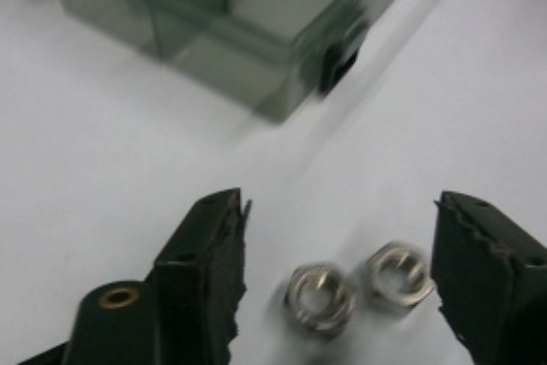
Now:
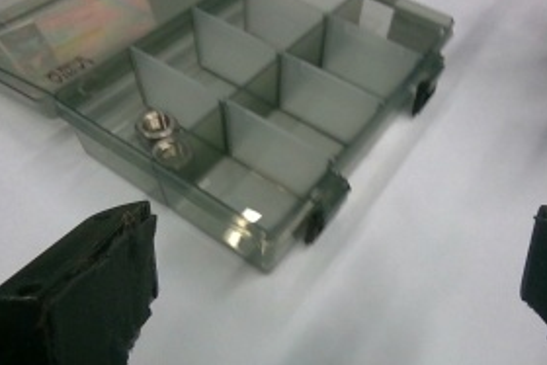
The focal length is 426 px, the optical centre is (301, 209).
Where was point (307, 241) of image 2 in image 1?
[322, 90]
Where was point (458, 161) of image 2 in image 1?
[480, 24]
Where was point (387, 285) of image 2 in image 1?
[413, 137]
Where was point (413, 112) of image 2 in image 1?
out of view
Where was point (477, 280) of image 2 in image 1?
[510, 133]
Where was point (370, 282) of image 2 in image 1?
[393, 134]
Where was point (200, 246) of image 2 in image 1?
[201, 101]
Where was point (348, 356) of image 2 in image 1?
[375, 203]
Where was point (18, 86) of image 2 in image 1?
out of view
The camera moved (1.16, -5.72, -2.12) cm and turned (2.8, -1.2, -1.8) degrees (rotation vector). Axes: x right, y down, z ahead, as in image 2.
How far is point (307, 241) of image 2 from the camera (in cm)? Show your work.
Match in image 1: (322, 90)
Lens distortion: small
With the camera's turn undone = (322, 90) rotated by (-2.8, 1.2, 1.8) degrees = (334, 113)
Disparity in y = 113 - 241 = -128 px
Pixels from centre = 113 - 209 = -96 px
Depth = (focal length * move down - pixels from centre * move ahead) / disparity = (426 * (-5.72) - (-96) * (-2.12)) / (-128) = (-2436.72 - 203.52) / (-128) = -2640.24 / (-128) = 20.6 cm
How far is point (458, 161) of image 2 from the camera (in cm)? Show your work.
Match in image 1: (480, 24)
Lens distortion: small
With the camera's turn undone = (480, 24) rotated by (-2.8, 1.2, 1.8) degrees = (492, 52)
Disparity in y = 52 - 161 = -109 px
Pixels from centre = 52 - 209 = -157 px
Depth = (focal length * move down - pixels from centre * move ahead) / disparity = (426 * (-5.72) - (-157) * (-2.12)) / (-109) = (-2436.72 - 332.84) / (-109) = -2769.56 / (-109) = 25.4 cm
